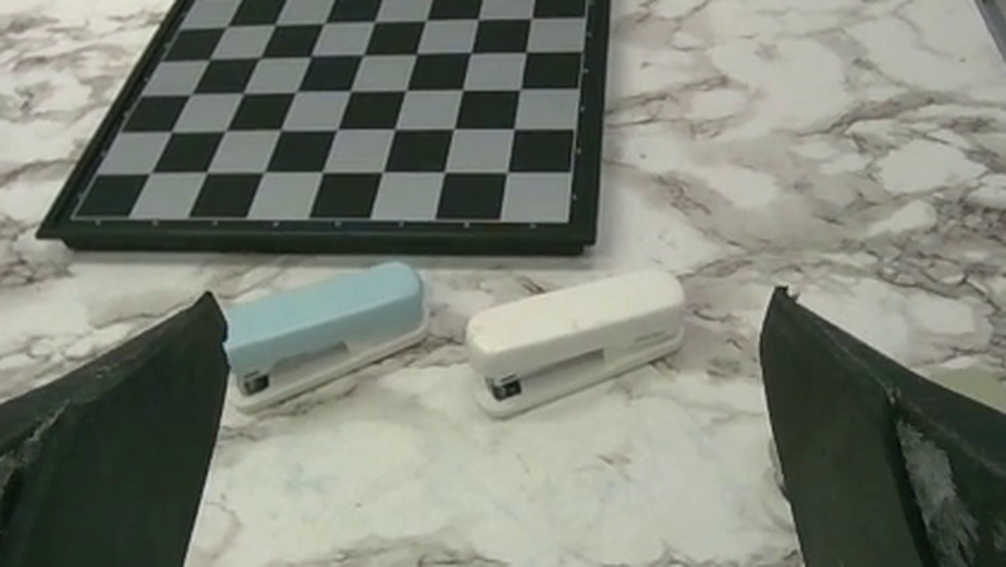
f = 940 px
closest to cam between the stapler at (x=548, y=345) and the chessboard at (x=383, y=89)? Return JSON.
=> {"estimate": "stapler"}
